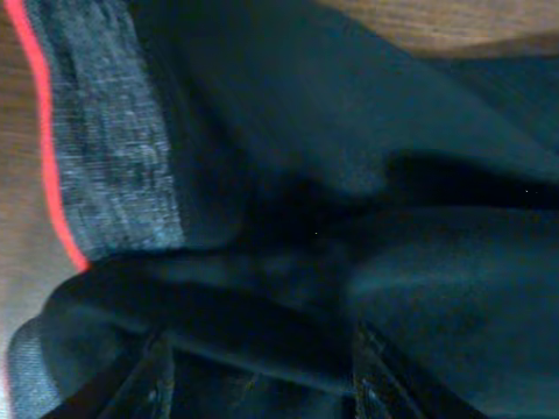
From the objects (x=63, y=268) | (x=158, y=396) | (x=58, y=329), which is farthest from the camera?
(x=63, y=268)

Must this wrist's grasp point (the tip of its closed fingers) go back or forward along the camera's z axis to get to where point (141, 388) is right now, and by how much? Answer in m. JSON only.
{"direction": "back", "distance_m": 0.024}

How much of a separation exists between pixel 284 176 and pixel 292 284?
3.6cm

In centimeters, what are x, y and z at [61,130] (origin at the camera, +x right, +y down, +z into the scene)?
(-6.3, -2.3, 10.6)

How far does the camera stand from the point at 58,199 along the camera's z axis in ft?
0.366

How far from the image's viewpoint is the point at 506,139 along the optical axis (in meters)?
0.120

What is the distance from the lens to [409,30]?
0.396 ft

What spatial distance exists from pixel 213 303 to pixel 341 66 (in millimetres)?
86

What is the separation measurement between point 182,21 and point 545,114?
11.7cm

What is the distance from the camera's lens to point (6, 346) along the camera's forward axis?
149 millimetres

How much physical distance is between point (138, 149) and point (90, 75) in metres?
0.024

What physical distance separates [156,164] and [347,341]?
0.083 m

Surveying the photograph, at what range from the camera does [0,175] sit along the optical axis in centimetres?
13.7

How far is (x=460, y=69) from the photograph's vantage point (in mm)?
121

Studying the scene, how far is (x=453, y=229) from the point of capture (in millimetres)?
115

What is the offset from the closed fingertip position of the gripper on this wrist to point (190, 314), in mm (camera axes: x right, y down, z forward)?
(-23, -1, 21)

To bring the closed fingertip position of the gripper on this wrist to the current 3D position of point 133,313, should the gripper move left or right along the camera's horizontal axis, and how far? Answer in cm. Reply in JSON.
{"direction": "left", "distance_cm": 4.0}

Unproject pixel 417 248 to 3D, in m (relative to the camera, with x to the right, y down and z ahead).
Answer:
(0.042, 0.012, 0.117)

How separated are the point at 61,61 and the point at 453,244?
0.125m

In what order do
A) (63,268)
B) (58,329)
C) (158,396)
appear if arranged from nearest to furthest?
(158,396) → (58,329) → (63,268)

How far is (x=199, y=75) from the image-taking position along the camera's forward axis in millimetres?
119

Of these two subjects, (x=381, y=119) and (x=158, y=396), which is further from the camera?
(x=381, y=119)

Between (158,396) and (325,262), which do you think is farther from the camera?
(325,262)

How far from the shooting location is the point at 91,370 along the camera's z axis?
0.374 ft

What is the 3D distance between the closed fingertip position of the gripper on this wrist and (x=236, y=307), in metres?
0.029

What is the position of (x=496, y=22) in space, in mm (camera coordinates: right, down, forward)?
(67, -58, 119)
